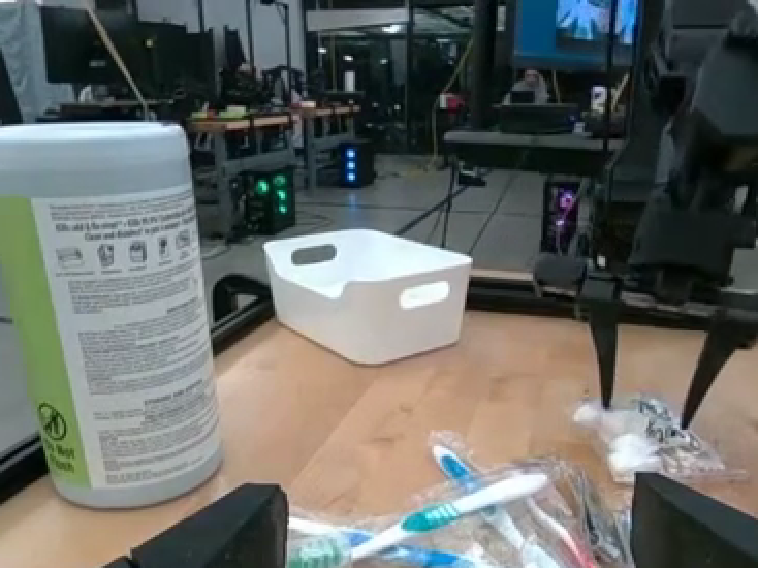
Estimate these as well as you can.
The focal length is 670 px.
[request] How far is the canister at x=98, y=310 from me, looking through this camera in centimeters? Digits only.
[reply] 34.9
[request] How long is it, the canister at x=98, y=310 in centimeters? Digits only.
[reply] 21.3
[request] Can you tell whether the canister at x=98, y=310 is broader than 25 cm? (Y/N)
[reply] N
